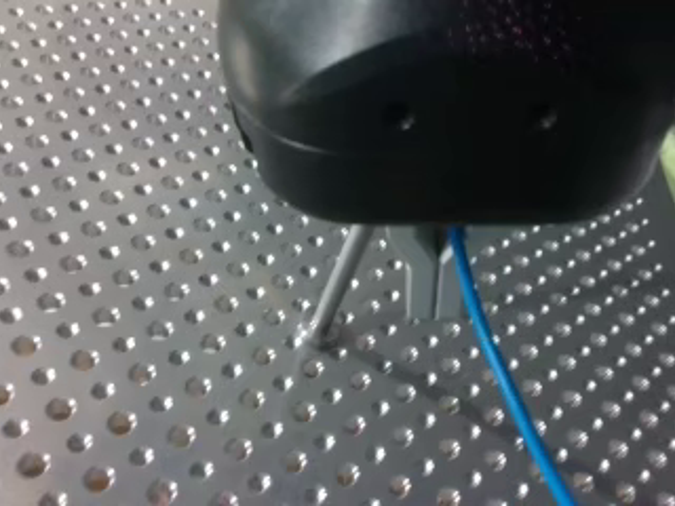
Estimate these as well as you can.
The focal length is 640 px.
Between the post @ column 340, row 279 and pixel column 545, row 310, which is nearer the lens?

The post @ column 340, row 279.

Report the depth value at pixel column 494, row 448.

Around 25.8 cm.

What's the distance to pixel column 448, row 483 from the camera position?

Around 24.2 cm.

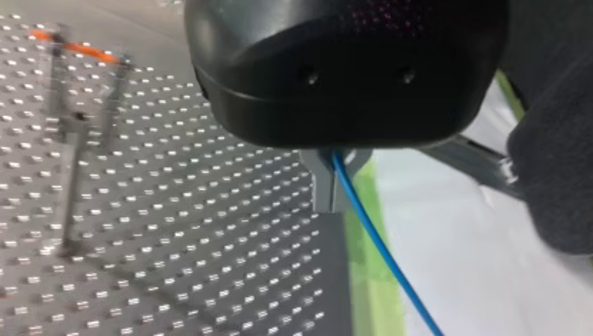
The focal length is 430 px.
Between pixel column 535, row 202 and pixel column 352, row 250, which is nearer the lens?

Pixel column 352, row 250.

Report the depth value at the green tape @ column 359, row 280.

Around 38.5 cm.

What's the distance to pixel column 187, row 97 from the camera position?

Around 43.7 cm.

